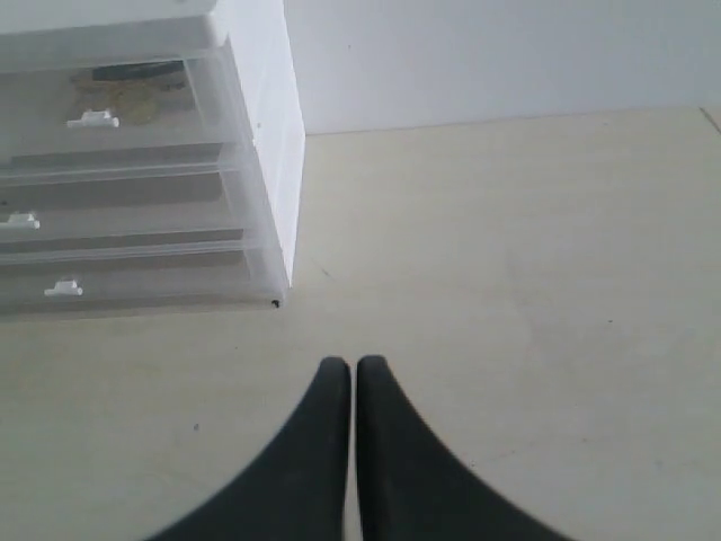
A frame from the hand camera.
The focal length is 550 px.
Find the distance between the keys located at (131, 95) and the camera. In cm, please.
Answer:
34 cm.
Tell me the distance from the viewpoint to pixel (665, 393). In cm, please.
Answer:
38 cm.
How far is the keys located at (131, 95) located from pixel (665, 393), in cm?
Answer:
40 cm.
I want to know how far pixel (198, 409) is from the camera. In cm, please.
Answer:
41 cm.
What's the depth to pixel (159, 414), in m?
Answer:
0.40 m.
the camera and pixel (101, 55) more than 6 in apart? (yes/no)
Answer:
Yes.
